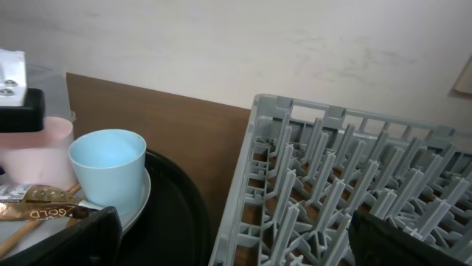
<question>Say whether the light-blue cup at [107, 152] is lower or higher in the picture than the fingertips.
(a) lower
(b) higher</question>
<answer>(b)</answer>
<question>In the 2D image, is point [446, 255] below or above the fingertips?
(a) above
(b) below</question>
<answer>(b)</answer>
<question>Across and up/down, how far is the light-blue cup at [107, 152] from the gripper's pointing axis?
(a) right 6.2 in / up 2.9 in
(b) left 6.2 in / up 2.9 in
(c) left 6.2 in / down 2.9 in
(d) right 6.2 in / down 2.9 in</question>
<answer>(c)</answer>
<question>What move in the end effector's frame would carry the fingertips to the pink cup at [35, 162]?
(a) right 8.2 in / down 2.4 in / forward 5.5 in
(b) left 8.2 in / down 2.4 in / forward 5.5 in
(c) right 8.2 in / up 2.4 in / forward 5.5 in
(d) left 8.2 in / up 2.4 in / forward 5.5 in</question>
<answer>(b)</answer>
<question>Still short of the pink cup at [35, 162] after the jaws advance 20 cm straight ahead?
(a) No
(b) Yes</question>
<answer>(a)</answer>
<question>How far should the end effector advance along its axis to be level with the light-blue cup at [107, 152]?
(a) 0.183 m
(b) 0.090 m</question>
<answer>(a)</answer>
